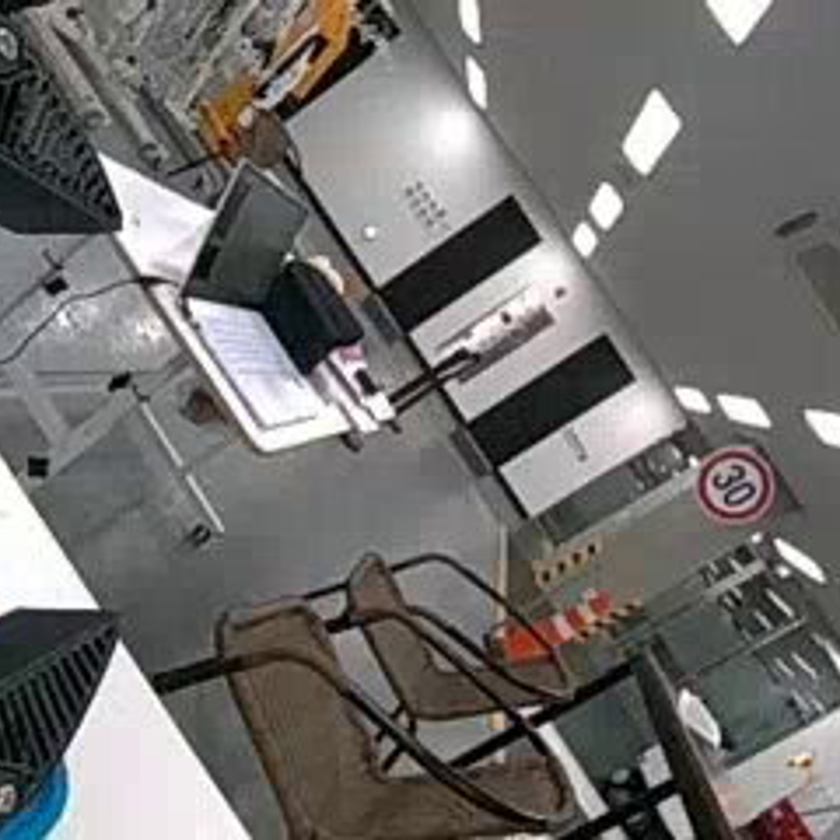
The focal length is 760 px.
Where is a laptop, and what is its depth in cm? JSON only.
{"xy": [260, 215], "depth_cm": 129.0}
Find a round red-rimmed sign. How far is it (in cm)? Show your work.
Position in the image: (736, 474)
Opposite edges: (698, 486), (775, 486)
Size in pixels = 775 - 698 = 77 px
Real size ≈ 46.0 cm
Distance from the camera = focal length × real size / size in pixels = 760 × 46.0 / 77 = 454.0 cm
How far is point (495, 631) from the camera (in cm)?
495.9
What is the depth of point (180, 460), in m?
2.332
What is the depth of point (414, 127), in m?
8.577
